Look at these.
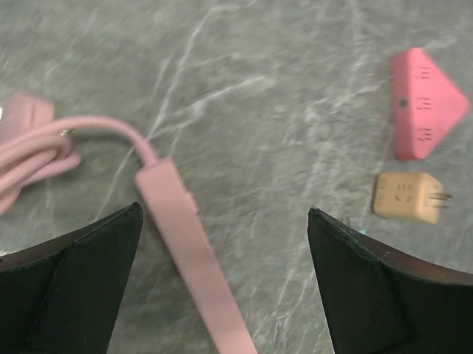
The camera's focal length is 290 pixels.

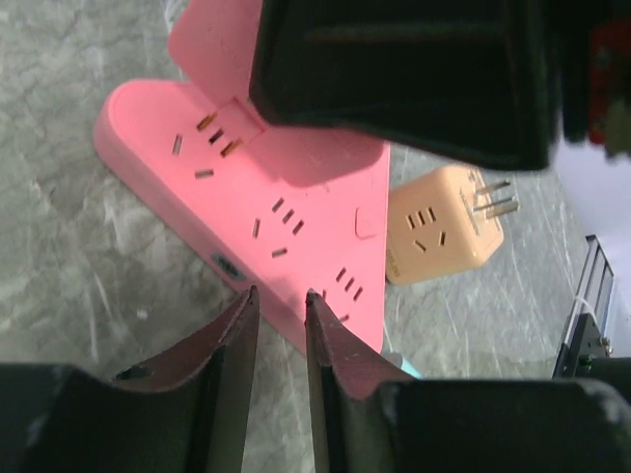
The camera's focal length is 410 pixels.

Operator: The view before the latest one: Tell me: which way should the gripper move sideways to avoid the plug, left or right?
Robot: left
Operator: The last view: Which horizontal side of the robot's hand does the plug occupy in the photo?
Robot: right
